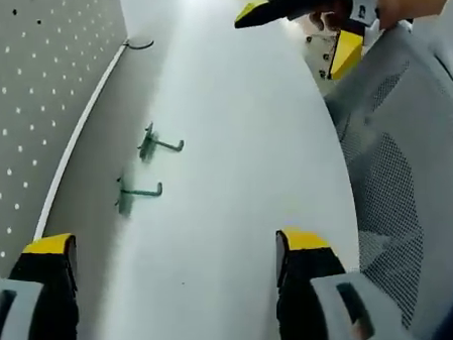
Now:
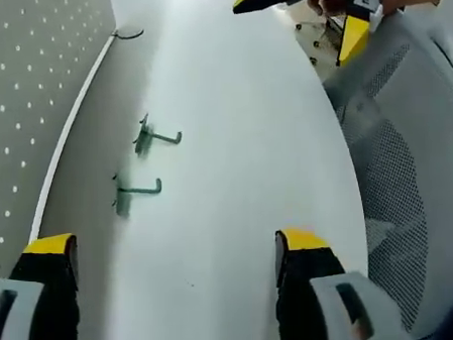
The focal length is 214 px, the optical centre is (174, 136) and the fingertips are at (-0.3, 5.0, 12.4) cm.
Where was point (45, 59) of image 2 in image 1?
[59, 66]
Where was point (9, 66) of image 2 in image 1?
[25, 71]
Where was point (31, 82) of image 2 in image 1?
[45, 87]
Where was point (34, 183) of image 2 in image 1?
[43, 182]
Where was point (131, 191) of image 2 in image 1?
[133, 193]
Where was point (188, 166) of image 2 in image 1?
[190, 172]
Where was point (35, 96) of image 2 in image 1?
[49, 101]
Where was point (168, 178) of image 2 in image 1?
[170, 182]
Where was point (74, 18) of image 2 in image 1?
[86, 29]
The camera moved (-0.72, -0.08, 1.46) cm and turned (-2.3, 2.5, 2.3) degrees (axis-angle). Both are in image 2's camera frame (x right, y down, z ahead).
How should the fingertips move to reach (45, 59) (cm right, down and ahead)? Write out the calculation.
Match in image 1: (59, 66)
Lens distortion: too large to triangulate
Depth ≈ 18.9 cm
Right of the camera ≈ -13.8 cm
Down from the camera ≈ -8.4 cm
From the fingertips = (right, down, depth) − fingertips = (-13.8, -8.4, 18.9) − (-0.3, 5.0, 12.4) = (-13.5, -13.4, 6.5) cm
Is that point where the fingertips would close? no
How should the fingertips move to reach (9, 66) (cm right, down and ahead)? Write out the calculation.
Match in image 1: (25, 71)
Lens distortion: too large to triangulate
Depth ≈ 13.8 cm
Right of the camera ≈ -14.4 cm
Down from the camera ≈ -6.2 cm
From the fingertips = (right, down, depth) − fingertips = (-14.4, -6.2, 13.8) − (-0.3, 5.0, 12.4) = (-14.1, -11.2, 1.4) cm
Is that point where the fingertips would close? no
